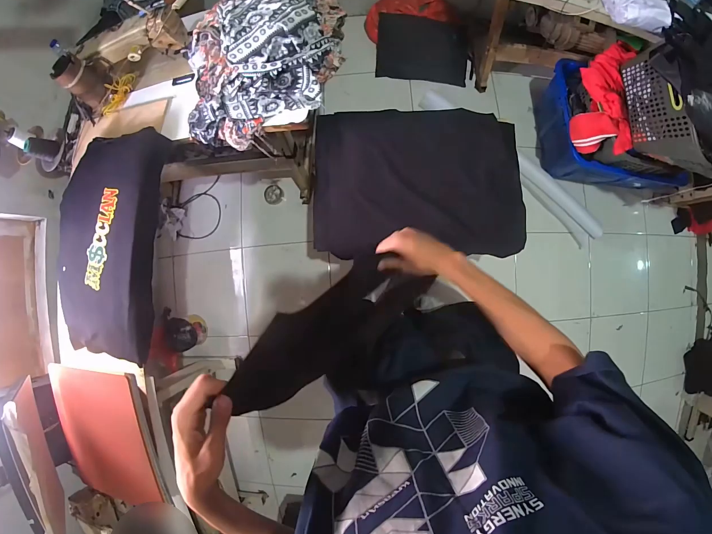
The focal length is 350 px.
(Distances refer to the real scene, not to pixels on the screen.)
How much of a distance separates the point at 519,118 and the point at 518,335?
139.6 cm

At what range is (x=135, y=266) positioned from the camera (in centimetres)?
75.3

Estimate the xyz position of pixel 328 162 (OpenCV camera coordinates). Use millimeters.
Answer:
(-79, -295, 956)

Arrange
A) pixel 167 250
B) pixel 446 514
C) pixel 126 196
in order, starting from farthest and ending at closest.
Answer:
pixel 167 250 → pixel 126 196 → pixel 446 514

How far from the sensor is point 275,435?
1.551 meters

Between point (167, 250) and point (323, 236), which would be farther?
point (167, 250)

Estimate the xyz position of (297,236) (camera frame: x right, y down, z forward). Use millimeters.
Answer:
(-258, -134, 1515)

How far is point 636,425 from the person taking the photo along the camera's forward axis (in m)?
0.197

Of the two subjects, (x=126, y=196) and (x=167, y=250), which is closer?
(x=126, y=196)

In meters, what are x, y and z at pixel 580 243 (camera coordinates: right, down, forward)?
(1.049, -0.131, 1.389)

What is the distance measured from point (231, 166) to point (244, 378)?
44.60 inches

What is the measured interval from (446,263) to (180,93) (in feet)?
2.874

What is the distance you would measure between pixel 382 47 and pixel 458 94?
0.458 meters

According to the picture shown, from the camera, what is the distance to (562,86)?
3.448 ft

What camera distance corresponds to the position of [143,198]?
750 millimetres

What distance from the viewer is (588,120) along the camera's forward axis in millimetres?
953

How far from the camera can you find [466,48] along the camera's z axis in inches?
56.17

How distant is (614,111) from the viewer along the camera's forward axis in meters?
0.832

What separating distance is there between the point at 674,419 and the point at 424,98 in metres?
2.451

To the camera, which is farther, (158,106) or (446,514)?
(158,106)

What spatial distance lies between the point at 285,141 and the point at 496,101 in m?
1.025

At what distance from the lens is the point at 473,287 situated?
1.605 ft

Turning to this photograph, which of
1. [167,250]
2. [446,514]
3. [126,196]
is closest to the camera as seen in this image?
[446,514]
